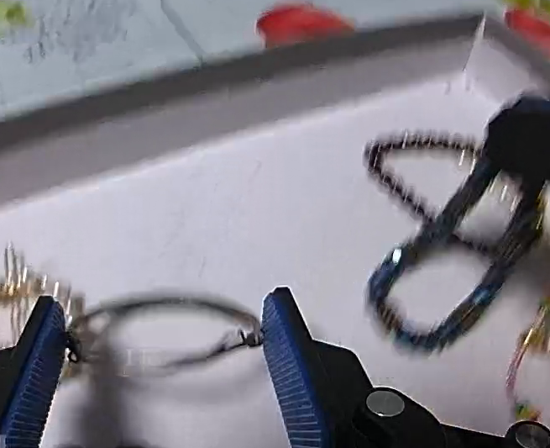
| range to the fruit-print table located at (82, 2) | 25.8 centimeters. |
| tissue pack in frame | No. |
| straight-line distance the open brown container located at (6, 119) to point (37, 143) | Not visible. |
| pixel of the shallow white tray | (133, 95) |
